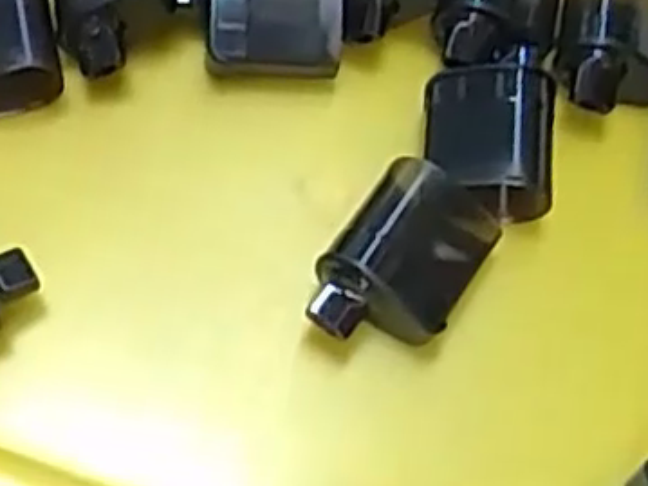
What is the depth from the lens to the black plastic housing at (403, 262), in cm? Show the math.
Edge pixels: (455, 179), (340, 340)
Physical size across the line of sight ≈ 5.6 cm
Size in the image = √((455 - 340)² + (340 - 179)²) = 198 px
Focal length ≈ 1110 px
Distance from the camera = focal length × physical size / size in the image = 1110 × 5.6 / 198 = 31.4 cm
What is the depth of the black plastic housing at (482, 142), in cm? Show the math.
Edge pixels: (507, 62), (508, 222)
Physical size across the line of sight ≈ 4.8 cm
Size in the image = √((508 - 507)² + (222 - 62)²) = 160 px
Distance from the camera = focal length × physical size / size in the image = 1110 × 4.8 / 160 = 33.3 cm
